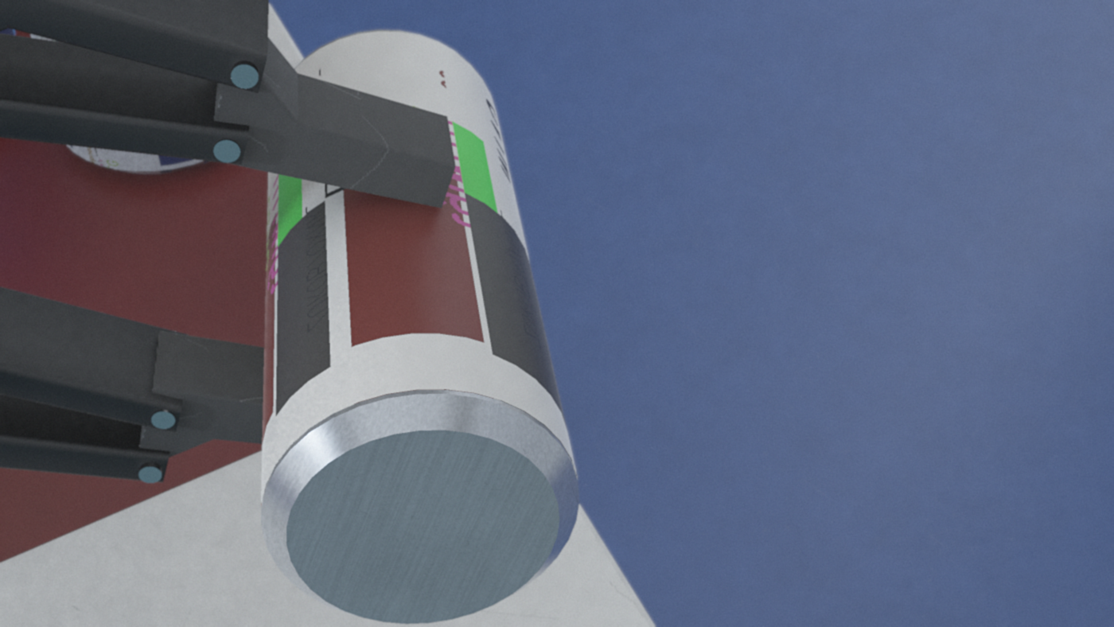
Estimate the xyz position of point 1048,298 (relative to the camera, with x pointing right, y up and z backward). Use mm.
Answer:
(488, 15, -1459)

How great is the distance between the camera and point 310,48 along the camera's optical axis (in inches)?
69.24

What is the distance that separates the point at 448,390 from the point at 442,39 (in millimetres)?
1587

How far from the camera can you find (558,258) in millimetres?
1495

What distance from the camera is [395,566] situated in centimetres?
24.6

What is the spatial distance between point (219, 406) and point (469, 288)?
0.069m

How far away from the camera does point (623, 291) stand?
1.462m

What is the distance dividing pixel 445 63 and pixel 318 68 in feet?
0.091

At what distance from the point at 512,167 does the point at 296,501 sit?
4.527ft

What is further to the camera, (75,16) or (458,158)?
(458,158)

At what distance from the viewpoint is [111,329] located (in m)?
0.298

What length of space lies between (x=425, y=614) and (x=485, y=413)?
0.044m

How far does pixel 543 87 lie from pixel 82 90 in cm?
147.3

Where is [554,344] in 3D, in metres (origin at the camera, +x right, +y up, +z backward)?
(-0.003, -0.030, -1.408)

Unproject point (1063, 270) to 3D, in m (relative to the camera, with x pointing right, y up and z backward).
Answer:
(0.514, 0.044, -1.490)

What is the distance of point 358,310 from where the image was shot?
9.76 inches

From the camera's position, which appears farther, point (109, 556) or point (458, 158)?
point (109, 556)

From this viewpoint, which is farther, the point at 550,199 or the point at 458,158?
the point at 550,199

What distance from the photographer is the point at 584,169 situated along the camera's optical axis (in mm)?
1599

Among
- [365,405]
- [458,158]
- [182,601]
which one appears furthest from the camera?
[182,601]

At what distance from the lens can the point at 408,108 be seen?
0.913 feet

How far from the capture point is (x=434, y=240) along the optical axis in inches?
10.38

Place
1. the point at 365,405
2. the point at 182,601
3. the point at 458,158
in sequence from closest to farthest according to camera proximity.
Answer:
the point at 365,405, the point at 458,158, the point at 182,601
